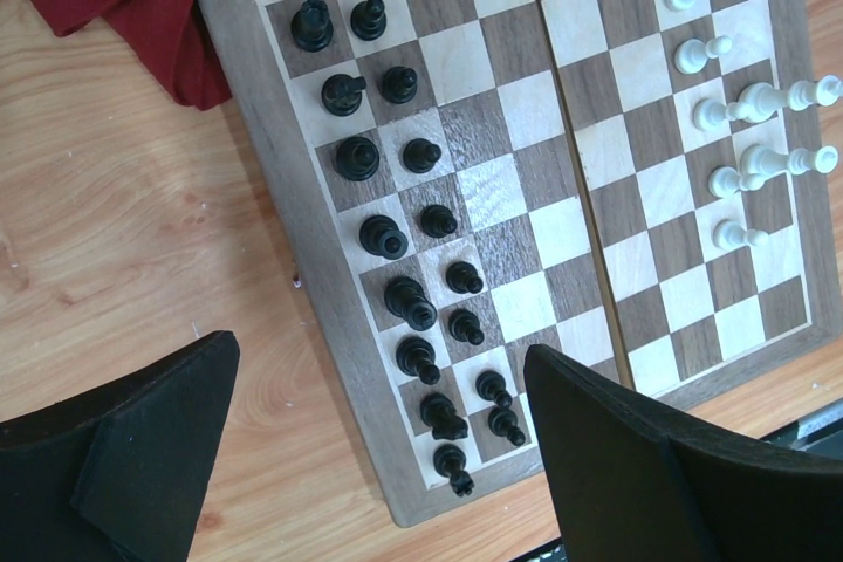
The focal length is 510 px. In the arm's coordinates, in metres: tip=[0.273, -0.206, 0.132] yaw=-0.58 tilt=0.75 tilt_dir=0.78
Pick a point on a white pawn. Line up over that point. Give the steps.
White pawn: at (694, 53)
Where the gripper would land: (345, 296)
Error right in the picture ≈ 0.168 m
Error up in the picture ≈ 0.120 m
Picture right, in the arm's axes = (cos(yaw), sin(yaw)) = (cos(-0.58), sin(-0.58)) = (0.836, -0.548)
Picture up, in the arm's axes = (-sin(yaw), cos(yaw)) = (0.548, 0.836)
Move = error right × picture right + error up × picture up = 0.168 × (0.836, -0.548) + 0.120 × (0.548, 0.836) = (0.206, 0.008) m
Target = tip + move = (0.273, -0.206) + (0.206, 0.008) = (0.479, -0.198) m
Length of the move = √(0.206² + 0.008²) = 0.206 m
Lined up before moving (within 0.02 m)? 0.206 ≥ 0.02, so no
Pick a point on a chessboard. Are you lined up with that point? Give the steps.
Chessboard: at (553, 100)
Where the gripper would land: (345, 296)
Error right in the picture ≈ 0.098 m
Error up in the picture ≈ 0.094 m
Picture right, in the arm's axes = (cos(yaw), sin(yaw)) = (cos(-0.58), sin(-0.58)) = (0.836, -0.548)
Picture up, in the arm's axes = (-sin(yaw), cos(yaw)) = (0.548, 0.836)
Move = error right × picture right + error up × picture up = 0.098 × (0.836, -0.548) + 0.094 × (0.548, 0.836) = (0.133, 0.025) m
Target = tip + move = (0.273, -0.206) + (0.133, 0.025) = (0.406, -0.181) m
Length of the move = √(0.133² + 0.025²) = 0.135 m
Lined up (within 0.02 m)? 0.135 ≥ 0.02, so no
